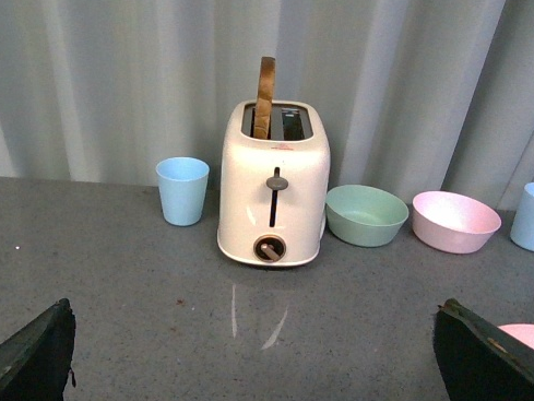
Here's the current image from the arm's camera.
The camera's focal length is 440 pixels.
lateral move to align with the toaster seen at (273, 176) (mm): right 59
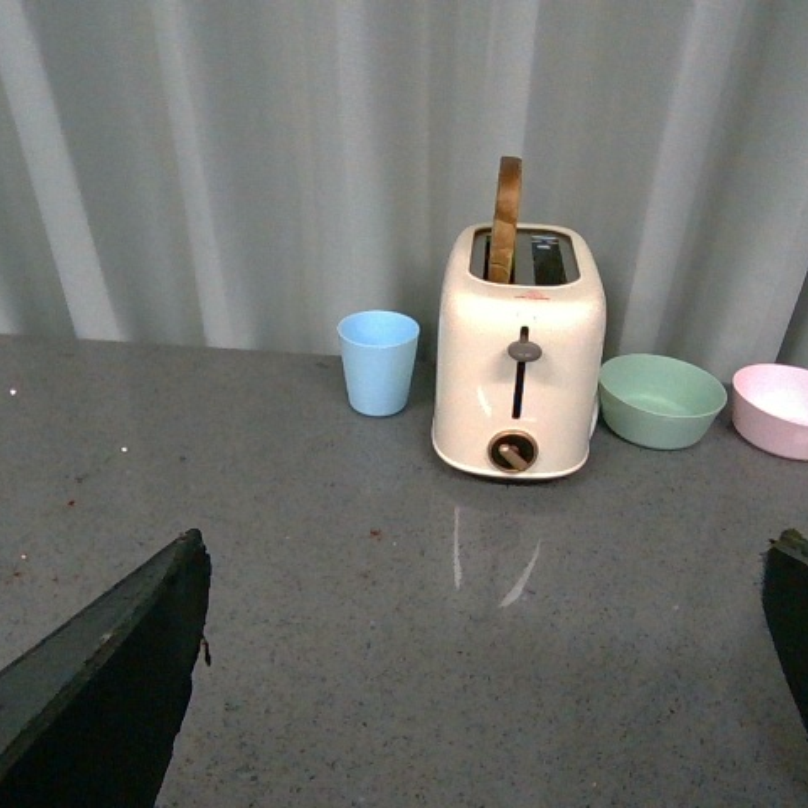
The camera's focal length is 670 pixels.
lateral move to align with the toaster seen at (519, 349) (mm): right 60
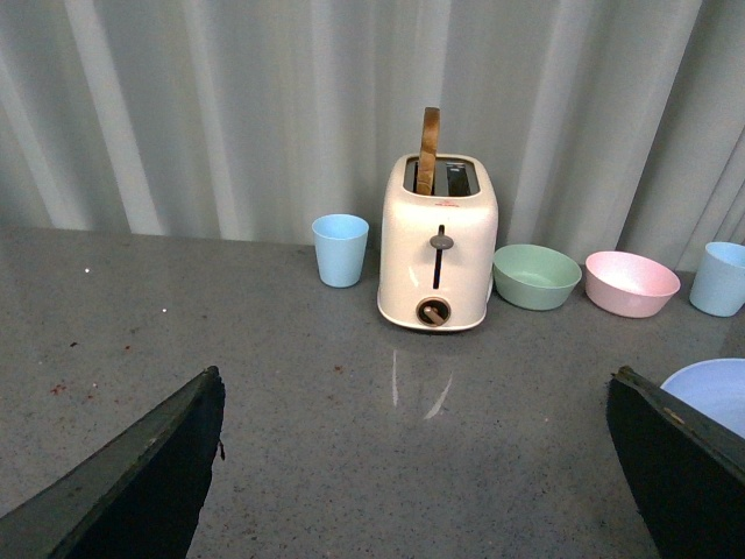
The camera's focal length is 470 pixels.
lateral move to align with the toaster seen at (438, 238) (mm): right 60
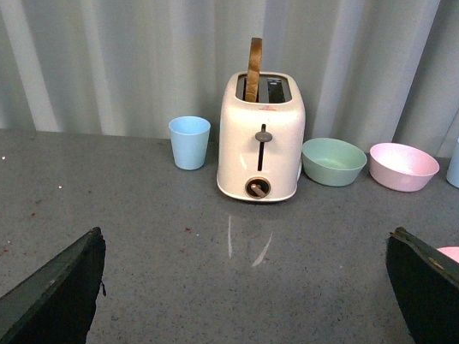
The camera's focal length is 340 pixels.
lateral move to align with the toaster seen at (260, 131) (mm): right 59
